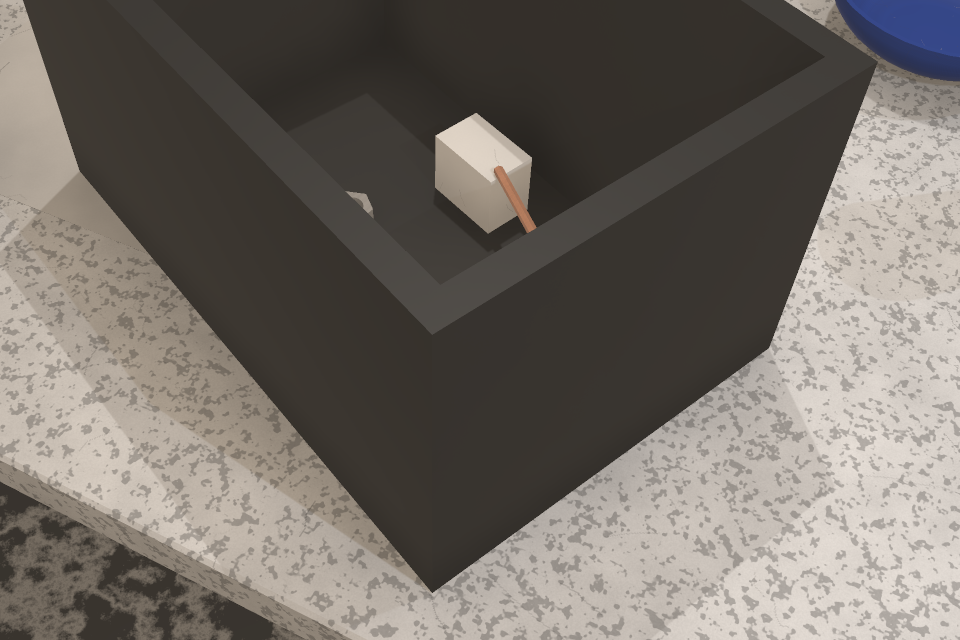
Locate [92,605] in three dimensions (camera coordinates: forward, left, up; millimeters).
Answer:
(1319, 441, -325)

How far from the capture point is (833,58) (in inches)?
16.24

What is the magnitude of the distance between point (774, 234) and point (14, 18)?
1.542 ft

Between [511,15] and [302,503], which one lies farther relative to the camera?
[511,15]

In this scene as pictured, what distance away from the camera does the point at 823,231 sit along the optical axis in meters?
0.594

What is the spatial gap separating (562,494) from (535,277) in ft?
0.544

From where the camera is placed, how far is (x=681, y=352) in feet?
1.550

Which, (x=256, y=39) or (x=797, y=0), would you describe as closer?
(x=256, y=39)

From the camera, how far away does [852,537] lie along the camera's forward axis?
1.593 ft

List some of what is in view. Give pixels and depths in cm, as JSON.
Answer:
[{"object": "block", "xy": [475, 174], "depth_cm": 56.0}]

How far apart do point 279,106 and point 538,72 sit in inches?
6.14

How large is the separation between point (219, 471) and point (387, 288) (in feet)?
0.628

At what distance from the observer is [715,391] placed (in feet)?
1.738

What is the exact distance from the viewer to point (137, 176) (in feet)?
1.678

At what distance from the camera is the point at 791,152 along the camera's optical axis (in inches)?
16.30

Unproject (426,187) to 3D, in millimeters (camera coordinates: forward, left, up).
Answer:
(600, 28, 69)

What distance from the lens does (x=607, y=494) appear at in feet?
1.623
